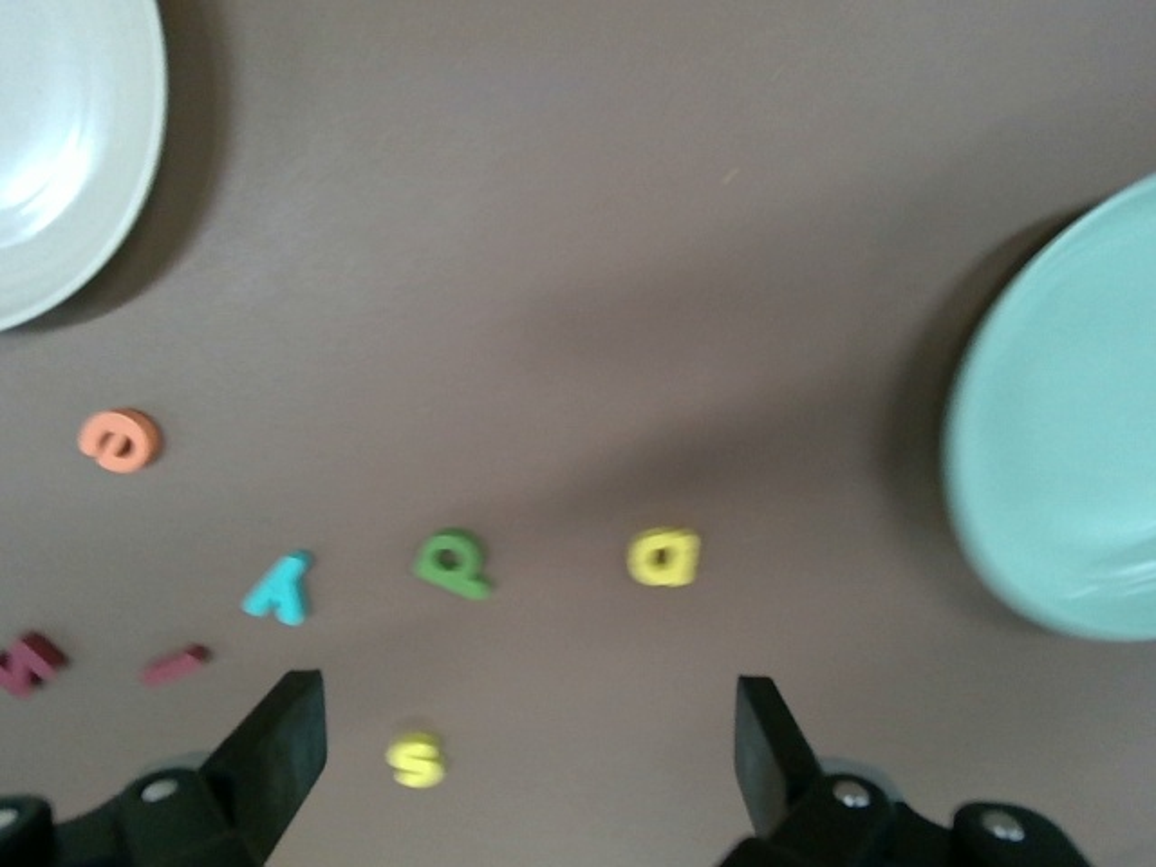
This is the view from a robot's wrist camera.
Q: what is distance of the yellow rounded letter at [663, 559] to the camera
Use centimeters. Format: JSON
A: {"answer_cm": 31.0}
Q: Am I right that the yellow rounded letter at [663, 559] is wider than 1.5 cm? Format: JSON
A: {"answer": true}
